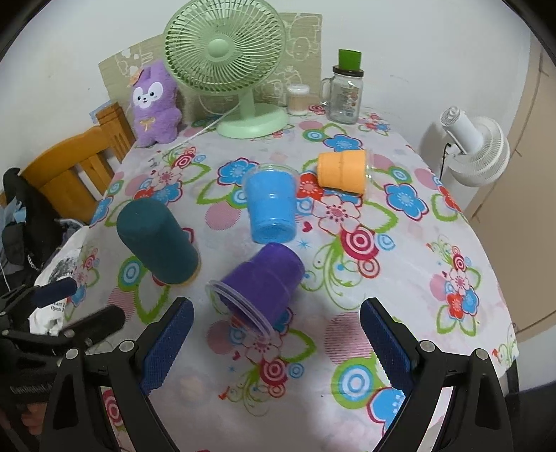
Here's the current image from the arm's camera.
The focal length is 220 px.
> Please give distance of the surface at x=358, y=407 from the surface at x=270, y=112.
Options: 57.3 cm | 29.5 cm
57.3 cm
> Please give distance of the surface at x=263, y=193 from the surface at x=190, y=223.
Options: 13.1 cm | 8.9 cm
13.1 cm
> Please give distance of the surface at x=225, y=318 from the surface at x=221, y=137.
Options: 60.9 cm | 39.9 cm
39.9 cm
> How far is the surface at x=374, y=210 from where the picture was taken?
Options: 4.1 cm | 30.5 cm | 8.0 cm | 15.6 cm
30.5 cm
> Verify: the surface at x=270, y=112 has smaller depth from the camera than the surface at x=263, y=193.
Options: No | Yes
No
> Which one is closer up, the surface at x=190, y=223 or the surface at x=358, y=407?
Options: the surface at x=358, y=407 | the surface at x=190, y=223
the surface at x=358, y=407
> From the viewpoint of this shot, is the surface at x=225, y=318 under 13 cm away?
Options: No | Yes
No
